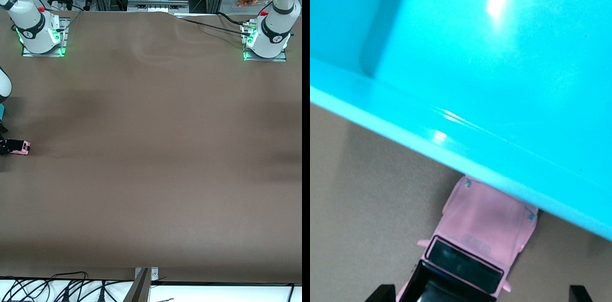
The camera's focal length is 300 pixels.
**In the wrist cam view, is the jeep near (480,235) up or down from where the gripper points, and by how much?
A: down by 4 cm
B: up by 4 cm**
B: up by 4 cm

